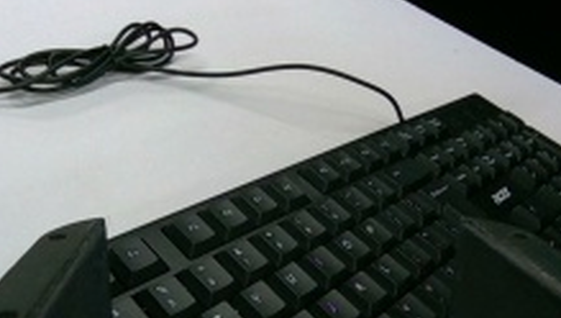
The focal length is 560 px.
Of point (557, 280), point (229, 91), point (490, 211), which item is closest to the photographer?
point (557, 280)

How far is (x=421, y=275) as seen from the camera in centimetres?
24.5

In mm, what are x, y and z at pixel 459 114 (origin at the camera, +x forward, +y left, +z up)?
(394, -121, 29)

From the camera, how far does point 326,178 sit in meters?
0.275

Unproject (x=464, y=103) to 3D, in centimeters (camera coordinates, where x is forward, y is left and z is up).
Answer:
(41.1, -13.0, 3.8)

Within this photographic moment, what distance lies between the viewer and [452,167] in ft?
1.083

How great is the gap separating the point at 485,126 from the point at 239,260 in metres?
0.240

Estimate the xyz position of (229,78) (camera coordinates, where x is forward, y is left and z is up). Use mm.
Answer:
(383, 36, 54)

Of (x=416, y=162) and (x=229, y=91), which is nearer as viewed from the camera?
(x=416, y=162)

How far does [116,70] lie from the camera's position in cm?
34.4

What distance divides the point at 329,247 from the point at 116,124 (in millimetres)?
139

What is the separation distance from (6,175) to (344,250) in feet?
0.508

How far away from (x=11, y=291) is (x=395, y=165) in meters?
0.255

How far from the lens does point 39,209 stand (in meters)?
0.234

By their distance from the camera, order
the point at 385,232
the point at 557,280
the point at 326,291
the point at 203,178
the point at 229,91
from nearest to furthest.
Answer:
the point at 557,280 → the point at 326,291 → the point at 385,232 → the point at 203,178 → the point at 229,91

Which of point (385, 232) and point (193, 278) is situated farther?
point (385, 232)

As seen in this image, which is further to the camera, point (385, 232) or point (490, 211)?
point (490, 211)

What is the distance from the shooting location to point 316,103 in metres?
0.388

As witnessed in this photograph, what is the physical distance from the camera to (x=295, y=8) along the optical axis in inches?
20.91

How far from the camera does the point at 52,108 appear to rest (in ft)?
0.970

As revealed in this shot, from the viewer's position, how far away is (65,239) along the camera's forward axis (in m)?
0.089

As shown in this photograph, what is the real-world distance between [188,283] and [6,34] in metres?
0.237

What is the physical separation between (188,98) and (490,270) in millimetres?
275
